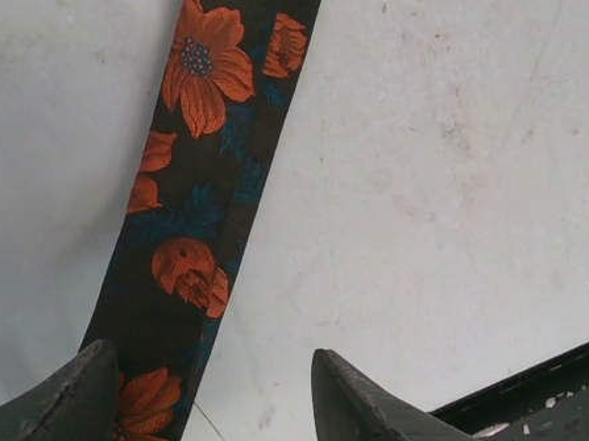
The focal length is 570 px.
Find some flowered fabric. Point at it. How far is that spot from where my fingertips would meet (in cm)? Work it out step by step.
Where the fingertips would meet: at (208, 363), depth ≈ 14.9 cm
Flowered fabric: at (247, 17), depth ≈ 18.5 cm
Ahead = object depth − fingertip depth = 18.5 − 14.9 = 3.6 cm
Right of the fingertips ≈ 1.2 cm
Down from the fingertips ≈ -10.9 cm
Total distance = √(ahead² + right² + down²) = √(3.6² + 1.2² + (-10.9)²) = 11.5 cm
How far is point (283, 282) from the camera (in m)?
0.208
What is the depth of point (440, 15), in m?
0.224
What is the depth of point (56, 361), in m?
0.184
